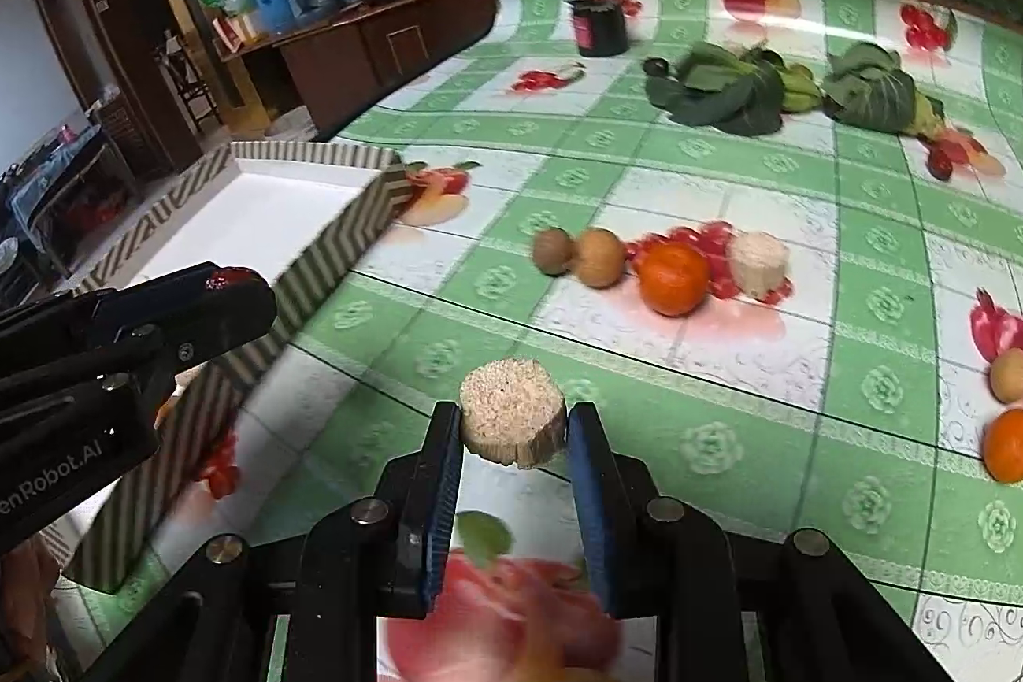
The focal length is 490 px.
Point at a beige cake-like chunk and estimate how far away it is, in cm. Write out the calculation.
Location: (512, 402)
Endpoints: (463, 413), (565, 413)
Size in the image = 565 - 463 = 102 px
Actual size ~ 2.5 cm
Depth = focal length * actual size / size in the image = 490 * 2.5 / 102 = 12.0 cm
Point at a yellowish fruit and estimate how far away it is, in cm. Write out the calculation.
Location: (600, 253)
Endpoints: (596, 288), (603, 229)
Size in the image = sqrt((603 - 596)**2 + (288 - 229)**2) = 59 px
Actual size ~ 2.8 cm
Depth = focal length * actual size / size in the image = 490 * 2.8 / 59 = 23.3 cm
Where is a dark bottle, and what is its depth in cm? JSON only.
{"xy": [600, 25], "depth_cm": 43.5}
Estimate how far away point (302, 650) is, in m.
0.047
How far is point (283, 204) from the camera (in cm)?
36.0
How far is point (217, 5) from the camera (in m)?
1.438
